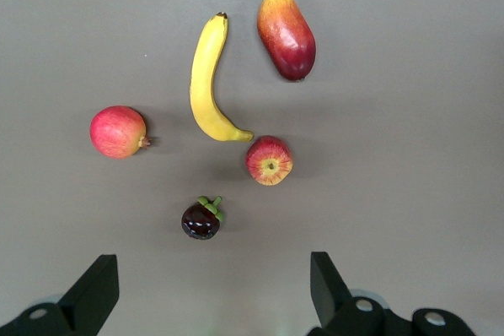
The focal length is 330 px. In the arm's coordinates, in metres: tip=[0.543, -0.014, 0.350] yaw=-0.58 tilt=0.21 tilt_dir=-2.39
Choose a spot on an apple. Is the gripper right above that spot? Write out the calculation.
Apple: at (269, 160)
Spot straight below the gripper: (241, 110)
Gap right in the picture ≈ 0.041 m
Gap up in the picture ≈ -0.059 m
Picture right, in the arm's axes = (cos(yaw), sin(yaw)) = (cos(-0.58), sin(-0.58)) = (0.836, -0.548)
Picture up, in the arm's axes = (-sin(yaw), cos(yaw)) = (0.548, 0.836)
Move = gap right * picture right + gap up * picture up = 0.041 * (0.836, -0.548) + (-0.059) * (0.548, 0.836) = (0.002, -0.072) m
Target = tip + move = (0.543, -0.014) + (0.002, -0.072) = (0.545, -0.086) m
Distance to move = sqrt(0.002^2 + (-0.072)^2) = 0.072 m
Lined up (within 0.02 m)? 0.072 >= 0.02, so no
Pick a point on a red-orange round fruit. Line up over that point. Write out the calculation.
Red-orange round fruit: at (118, 132)
Spot straight below the gripper: (241, 110)
Gap right in the picture ≈ -0.169 m
Gap up in the picture ≈ -0.014 m
Picture right, in the arm's axes = (cos(yaw), sin(yaw)) = (cos(-0.58), sin(-0.58)) = (0.836, -0.548)
Picture up, in the arm's axes = (-sin(yaw), cos(yaw)) = (0.548, 0.836)
Move = gap right * picture right + gap up * picture up = -0.169 * (0.836, -0.548) + (-0.014) * (0.548, 0.836) = (-0.149, 0.081) m
Target = tip + move = (0.543, -0.014) + (-0.149, 0.081) = (0.394, 0.067) m
Distance to move = sqrt((-0.149)^2 + 0.081^2) = 0.170 m
Lined up already (within 0.02 m)? 0.170 >= 0.02, so no
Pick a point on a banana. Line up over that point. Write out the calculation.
Banana: at (204, 79)
Spot straight below the gripper: (241, 110)
Gap right in the picture ≈ -0.049 m
Gap up in the picture ≈ 0.054 m
Picture right, in the arm's axes = (cos(yaw), sin(yaw)) = (cos(-0.58), sin(-0.58)) = (0.836, -0.548)
Picture up, in the arm's axes = (-sin(yaw), cos(yaw)) = (0.548, 0.836)
Move = gap right * picture right + gap up * picture up = -0.049 * (0.836, -0.548) + 0.054 * (0.548, 0.836) = (-0.011, 0.072) m
Target = tip + move = (0.543, -0.014) + (-0.011, 0.072) = (0.532, 0.058) m
Distance to move = sqrt((-0.011)^2 + 0.072^2) = 0.073 m
Lined up already (within 0.02 m)? 0.073 >= 0.02, so no
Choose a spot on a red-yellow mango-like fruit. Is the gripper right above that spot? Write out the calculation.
Red-yellow mango-like fruit: at (286, 34)
Spot straight below the gripper: (241, 110)
Gap right in the picture ≈ 0.062 m
Gap up in the picture ≈ 0.111 m
Picture right, in the arm's axes = (cos(yaw), sin(yaw)) = (cos(-0.58), sin(-0.58)) = (0.836, -0.548)
Picture up, in the arm's axes = (-sin(yaw), cos(yaw)) = (0.548, 0.836)
Move = gap right * picture right + gap up * picture up = 0.062 * (0.836, -0.548) + 0.111 * (0.548, 0.836) = (0.113, 0.059) m
Target = tip + move = (0.543, -0.014) + (0.113, 0.059) = (0.656, 0.045) m
Distance to move = sqrt(0.113^2 + 0.059^2) = 0.127 m
Lined up (within 0.02 m)? 0.127 >= 0.02, so no
